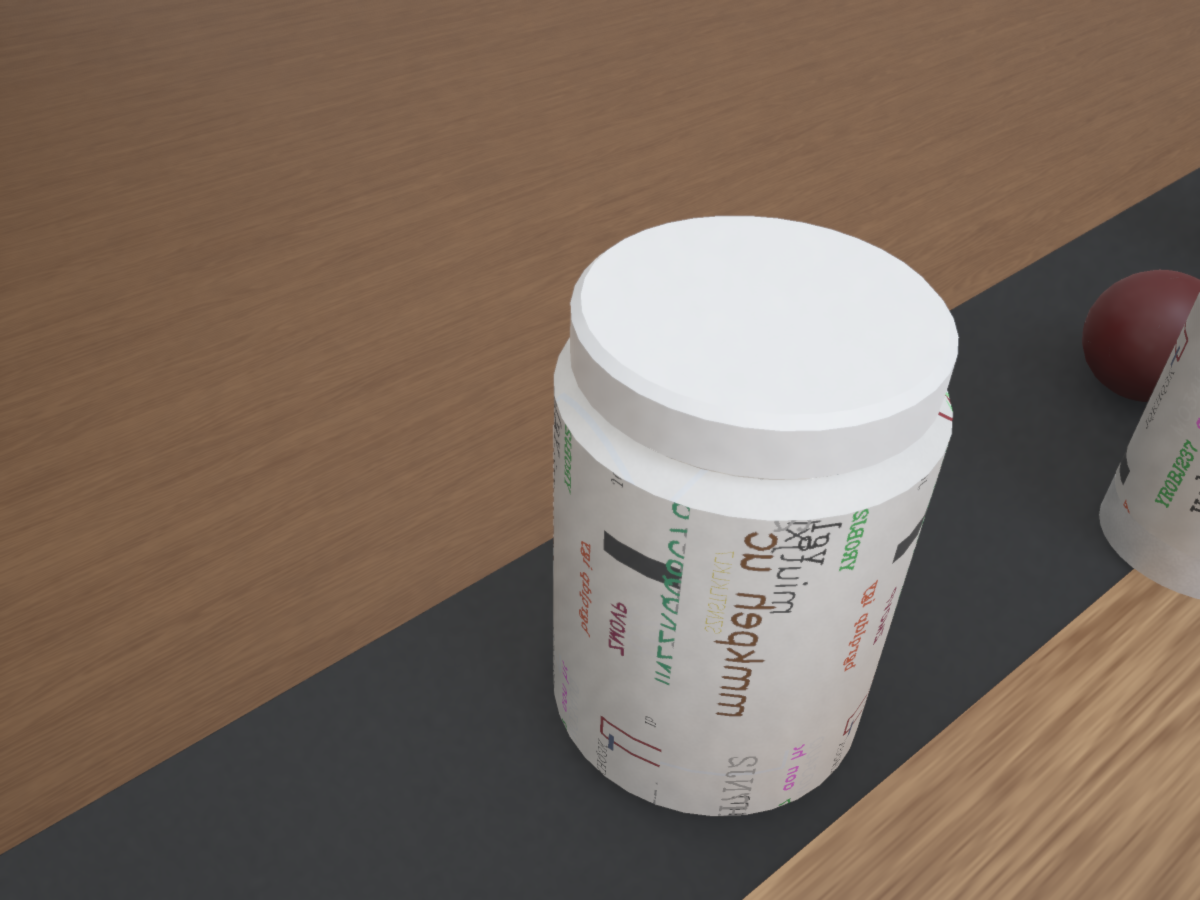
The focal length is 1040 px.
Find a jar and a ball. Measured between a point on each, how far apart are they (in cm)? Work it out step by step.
Jar: pixel (737, 501), depth ≈ 18.6 cm
Ball: pixel (1137, 330), depth ≈ 36.5 cm
Difference across the image ≈ 17.2 cm
Depth difference = 36.5 − 18.6 = 17.9 cm
Straight-line distance = √(difference across the image² + depth difference²) = √(17.2² + 17.9²) = 24.8 cm
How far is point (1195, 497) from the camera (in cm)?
29.8
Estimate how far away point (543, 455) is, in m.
1.296
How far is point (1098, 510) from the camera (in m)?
0.346
